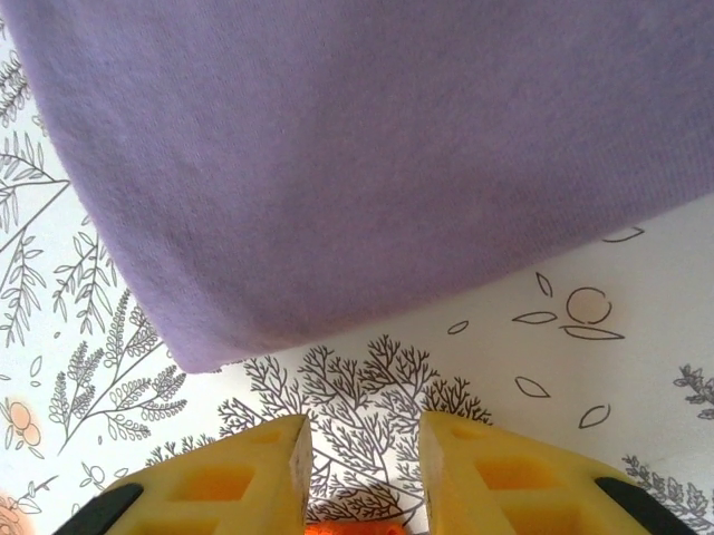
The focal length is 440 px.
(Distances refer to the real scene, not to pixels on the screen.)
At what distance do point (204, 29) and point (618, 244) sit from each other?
85 millimetres

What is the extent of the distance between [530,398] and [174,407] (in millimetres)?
93

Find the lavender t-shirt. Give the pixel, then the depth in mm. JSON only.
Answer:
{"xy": [369, 167], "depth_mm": 75}

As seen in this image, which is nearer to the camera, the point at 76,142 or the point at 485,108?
the point at 485,108

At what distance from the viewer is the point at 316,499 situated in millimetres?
108

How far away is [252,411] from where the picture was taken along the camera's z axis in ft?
0.36

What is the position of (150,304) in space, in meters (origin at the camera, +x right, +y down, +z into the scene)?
(-0.043, 0.008, 0.089)

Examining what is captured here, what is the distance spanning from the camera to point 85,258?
0.12m

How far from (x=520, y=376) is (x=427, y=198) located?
0.04 meters

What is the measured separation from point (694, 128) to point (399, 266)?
0.156 ft

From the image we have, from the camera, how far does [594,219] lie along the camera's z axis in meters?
0.07

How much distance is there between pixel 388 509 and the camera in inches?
3.98

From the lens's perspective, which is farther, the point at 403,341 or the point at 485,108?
the point at 403,341

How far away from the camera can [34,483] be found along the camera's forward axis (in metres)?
0.15

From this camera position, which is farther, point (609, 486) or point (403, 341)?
point (403, 341)

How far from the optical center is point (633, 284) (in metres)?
0.08

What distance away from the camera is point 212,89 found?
0.271ft

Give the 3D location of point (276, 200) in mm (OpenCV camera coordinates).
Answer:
(-16, -13, 83)
